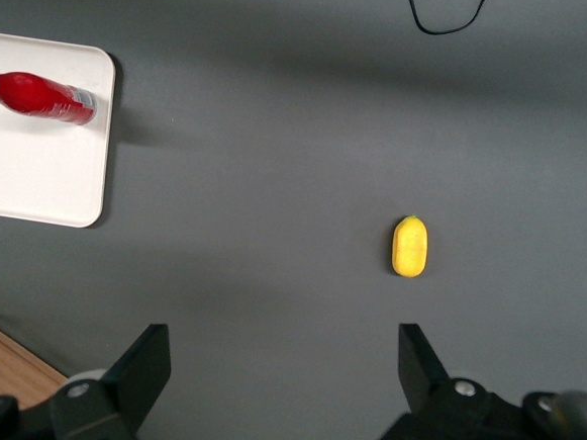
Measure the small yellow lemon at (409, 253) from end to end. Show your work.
Physical size ≈ 8.7 cm
Opposite edges: (409, 215), (409, 277)
Apparent size = 277 − 215 = 62 px
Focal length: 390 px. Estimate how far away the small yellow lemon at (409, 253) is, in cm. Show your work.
Distance from the camera = focal length × physical size ÷ apparent size = 390 × 8.7 ÷ 62 = 54.7 cm
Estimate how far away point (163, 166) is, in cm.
58.0
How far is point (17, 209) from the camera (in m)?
0.588
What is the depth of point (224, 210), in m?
0.584
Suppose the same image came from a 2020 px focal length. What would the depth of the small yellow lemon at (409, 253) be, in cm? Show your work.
Distance from the camera = focal length × physical size ÷ apparent size = 2020 × 8.7 ÷ 62 = 283.5 cm
